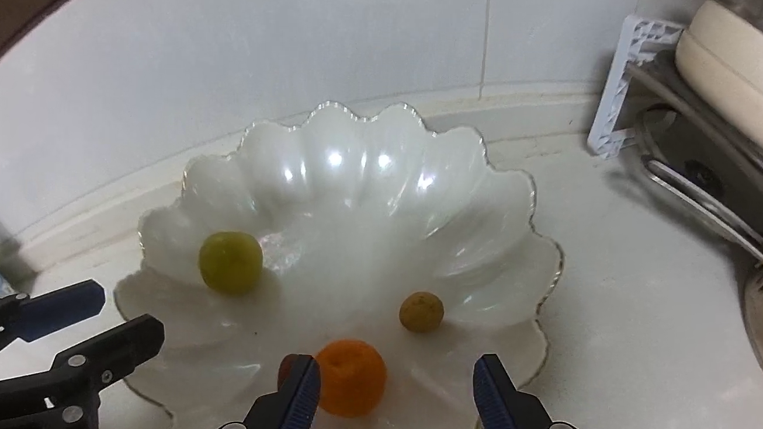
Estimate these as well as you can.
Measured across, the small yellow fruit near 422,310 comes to 2.8 cm.
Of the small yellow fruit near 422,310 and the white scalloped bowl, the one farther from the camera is the white scalloped bowl.
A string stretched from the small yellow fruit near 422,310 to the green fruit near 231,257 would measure 13.4 cm.
